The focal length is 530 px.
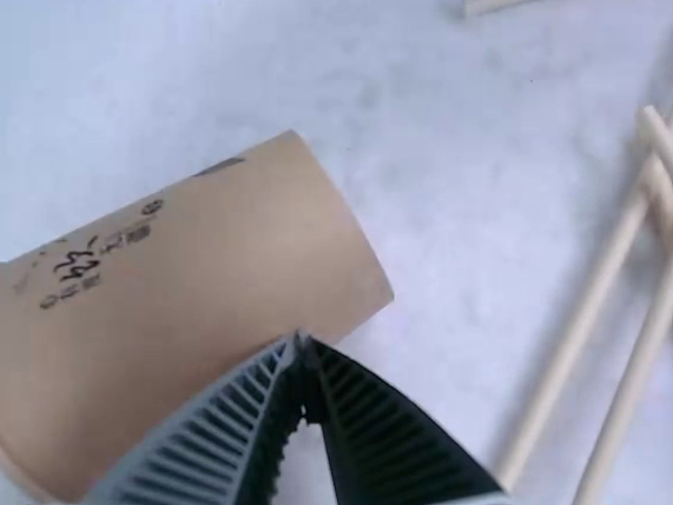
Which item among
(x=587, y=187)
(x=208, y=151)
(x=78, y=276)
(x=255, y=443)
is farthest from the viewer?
(x=208, y=151)

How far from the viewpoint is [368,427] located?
0.10m

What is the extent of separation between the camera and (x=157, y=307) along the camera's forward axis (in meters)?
0.12

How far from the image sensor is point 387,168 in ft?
0.55

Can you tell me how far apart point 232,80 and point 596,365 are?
149 millimetres

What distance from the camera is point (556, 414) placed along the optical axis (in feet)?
0.45

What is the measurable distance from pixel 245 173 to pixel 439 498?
0.08m

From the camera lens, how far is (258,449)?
0.09 meters

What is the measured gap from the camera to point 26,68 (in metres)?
0.22

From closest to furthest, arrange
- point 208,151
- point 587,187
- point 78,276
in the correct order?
point 78,276, point 587,187, point 208,151

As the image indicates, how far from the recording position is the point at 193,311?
0.385 ft

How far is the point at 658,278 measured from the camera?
14.1cm

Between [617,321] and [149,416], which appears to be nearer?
[149,416]

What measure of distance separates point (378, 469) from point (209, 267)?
0.186 feet

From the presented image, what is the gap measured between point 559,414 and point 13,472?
12.6cm

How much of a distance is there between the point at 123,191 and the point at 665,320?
0.17 metres

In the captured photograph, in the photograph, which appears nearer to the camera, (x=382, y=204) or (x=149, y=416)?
(x=149, y=416)

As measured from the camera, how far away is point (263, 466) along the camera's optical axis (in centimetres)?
9.3

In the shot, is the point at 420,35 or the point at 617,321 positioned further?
the point at 420,35

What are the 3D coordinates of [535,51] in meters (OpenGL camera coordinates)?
(0.061, 0.062, -0.165)

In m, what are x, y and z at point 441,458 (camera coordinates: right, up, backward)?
(0.018, -0.035, -0.090)

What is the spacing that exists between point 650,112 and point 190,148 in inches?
5.68

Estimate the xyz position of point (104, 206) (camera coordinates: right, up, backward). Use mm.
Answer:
(-85, 17, -194)
